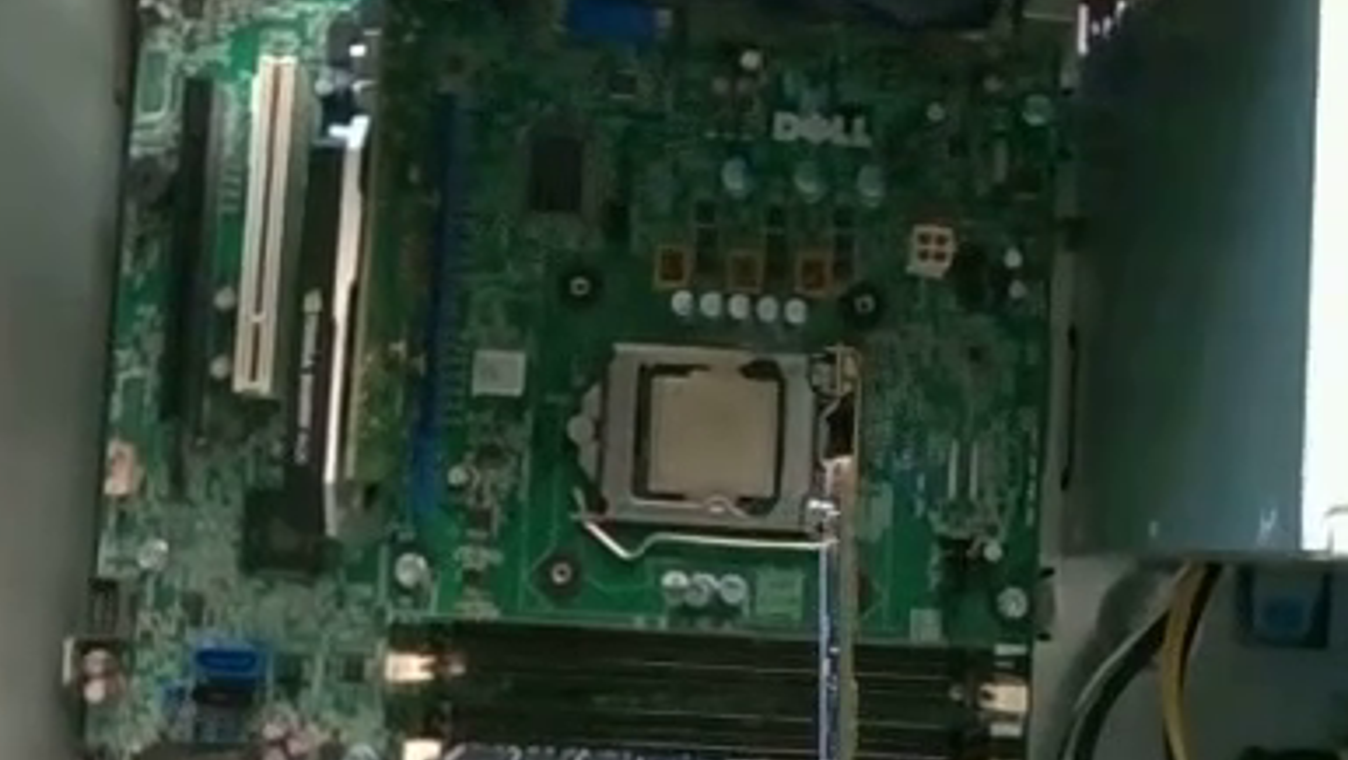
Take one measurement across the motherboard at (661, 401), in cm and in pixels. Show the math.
Actual span ~ 24.3 cm
Endpoints: (115, 344), (1045, 442)
Span in pixels = sqrt((1045 - 115)**2 + (442 - 344)**2) = 935 px
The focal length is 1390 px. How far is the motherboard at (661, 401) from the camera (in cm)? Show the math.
Depth = focal length * actual span / span in pixels = 1390 * 24.3 / 935 = 36.1 cm
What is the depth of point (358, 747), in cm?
35.3
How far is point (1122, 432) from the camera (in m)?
0.328
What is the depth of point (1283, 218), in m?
0.240
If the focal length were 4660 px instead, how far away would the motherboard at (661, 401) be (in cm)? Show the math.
Depth = focal length * actual span / span in pixels = 4660 * 24.3 / 935 = 121.1 cm
